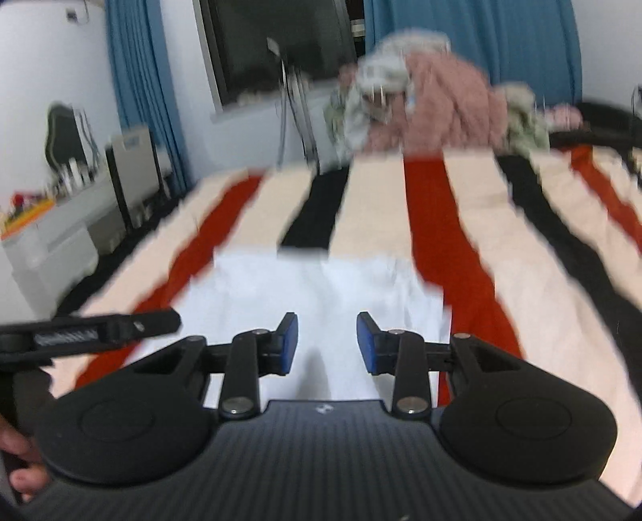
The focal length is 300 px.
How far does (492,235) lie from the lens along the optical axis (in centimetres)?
37.6

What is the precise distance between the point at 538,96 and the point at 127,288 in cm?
208.1

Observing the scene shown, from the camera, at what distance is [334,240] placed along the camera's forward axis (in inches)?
16.54

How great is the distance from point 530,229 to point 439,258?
0.587 feet

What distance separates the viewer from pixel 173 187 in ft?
5.95

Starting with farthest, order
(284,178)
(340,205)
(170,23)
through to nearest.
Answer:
(170,23) > (284,178) > (340,205)

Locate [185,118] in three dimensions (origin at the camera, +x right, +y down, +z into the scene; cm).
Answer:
(-95.4, -88.8, 172.1)

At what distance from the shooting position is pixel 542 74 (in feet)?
3.96

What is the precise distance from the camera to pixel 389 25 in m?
1.26

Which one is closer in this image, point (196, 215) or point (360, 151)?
point (196, 215)

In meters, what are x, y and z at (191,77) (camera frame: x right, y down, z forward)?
(-0.888, -1.128, 1.585)

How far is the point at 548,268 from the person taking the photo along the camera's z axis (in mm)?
300

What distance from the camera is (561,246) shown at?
324 millimetres

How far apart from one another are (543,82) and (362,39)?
1154 mm

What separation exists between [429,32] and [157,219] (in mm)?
1600

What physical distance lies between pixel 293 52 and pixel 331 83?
0.34 metres

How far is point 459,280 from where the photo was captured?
0.31 meters

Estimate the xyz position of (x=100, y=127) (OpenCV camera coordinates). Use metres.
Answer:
(-1.505, -0.813, 1.442)

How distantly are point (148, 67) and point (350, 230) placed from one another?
1.96 m

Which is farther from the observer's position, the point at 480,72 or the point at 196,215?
the point at 480,72

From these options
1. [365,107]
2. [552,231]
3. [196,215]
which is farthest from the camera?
[365,107]

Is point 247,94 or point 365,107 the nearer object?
point 365,107

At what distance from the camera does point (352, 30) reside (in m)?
1.45
